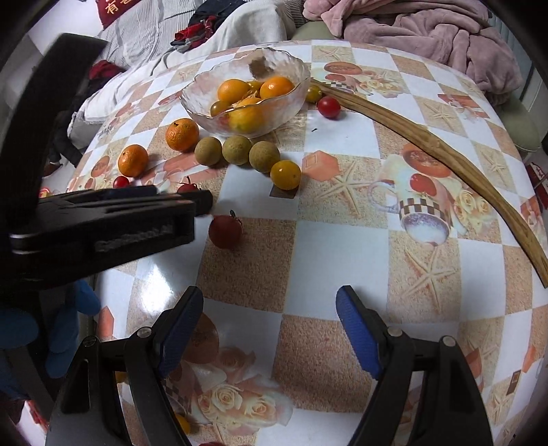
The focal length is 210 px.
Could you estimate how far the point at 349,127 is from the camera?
16.8 cm

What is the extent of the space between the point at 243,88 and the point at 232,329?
0.725 ft

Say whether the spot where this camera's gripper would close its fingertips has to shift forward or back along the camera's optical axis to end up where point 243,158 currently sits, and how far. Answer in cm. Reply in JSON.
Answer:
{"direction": "forward", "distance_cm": 3.2}

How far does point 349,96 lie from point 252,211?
159mm

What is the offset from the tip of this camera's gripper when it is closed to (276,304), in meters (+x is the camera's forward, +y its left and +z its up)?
(0.000, -0.004, -0.008)

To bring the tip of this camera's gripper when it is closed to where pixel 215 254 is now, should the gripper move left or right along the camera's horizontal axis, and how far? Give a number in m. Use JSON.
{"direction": "left", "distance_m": 0.040}

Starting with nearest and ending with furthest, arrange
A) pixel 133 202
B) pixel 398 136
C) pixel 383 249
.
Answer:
1. pixel 133 202
2. pixel 383 249
3. pixel 398 136

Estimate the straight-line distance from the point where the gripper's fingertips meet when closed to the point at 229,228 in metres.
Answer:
0.048

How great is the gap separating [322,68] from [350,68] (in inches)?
1.60

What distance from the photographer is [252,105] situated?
133mm

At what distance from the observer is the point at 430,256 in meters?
0.116

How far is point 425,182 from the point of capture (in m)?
0.135

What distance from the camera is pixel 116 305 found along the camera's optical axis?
15.2 cm

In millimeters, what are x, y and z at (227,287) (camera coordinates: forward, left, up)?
(139, 28, -36)

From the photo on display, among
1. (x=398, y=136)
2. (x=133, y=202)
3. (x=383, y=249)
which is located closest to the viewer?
(x=133, y=202)

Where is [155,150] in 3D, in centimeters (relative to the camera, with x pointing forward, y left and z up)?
(21.5, 13.8, 10.2)

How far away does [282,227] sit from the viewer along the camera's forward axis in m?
0.147

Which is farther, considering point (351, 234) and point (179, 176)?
point (179, 176)

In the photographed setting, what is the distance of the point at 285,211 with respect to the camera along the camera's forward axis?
15.1cm

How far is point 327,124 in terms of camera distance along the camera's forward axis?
0.174 meters

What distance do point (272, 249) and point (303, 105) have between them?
6.16 inches

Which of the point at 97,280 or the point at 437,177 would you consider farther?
the point at 97,280

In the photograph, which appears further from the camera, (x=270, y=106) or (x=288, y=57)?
(x=288, y=57)

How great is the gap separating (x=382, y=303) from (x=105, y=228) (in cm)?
14.8

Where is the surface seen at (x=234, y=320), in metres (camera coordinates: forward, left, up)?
(0.130, 0.023, -0.057)

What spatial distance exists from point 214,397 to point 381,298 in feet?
0.432

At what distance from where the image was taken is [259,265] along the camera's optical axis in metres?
0.140
